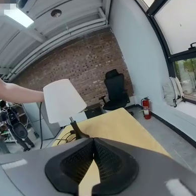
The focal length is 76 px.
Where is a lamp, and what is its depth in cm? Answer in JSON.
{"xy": [64, 100], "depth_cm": 31.0}
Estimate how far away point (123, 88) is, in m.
1.654
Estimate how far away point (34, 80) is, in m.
2.172
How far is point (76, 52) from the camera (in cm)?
196.0
